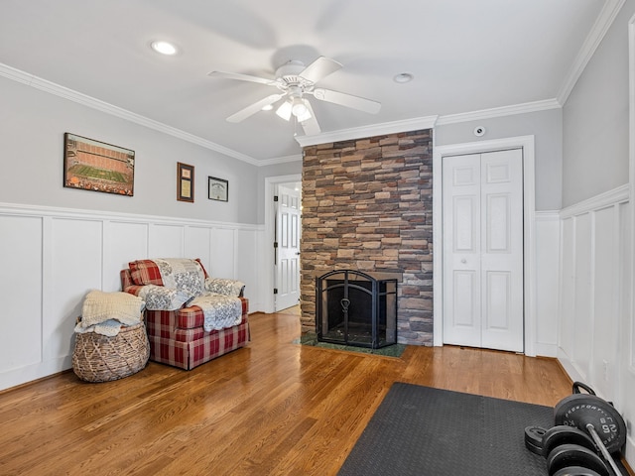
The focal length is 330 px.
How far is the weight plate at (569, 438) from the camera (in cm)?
163.5
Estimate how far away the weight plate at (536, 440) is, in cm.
177.2
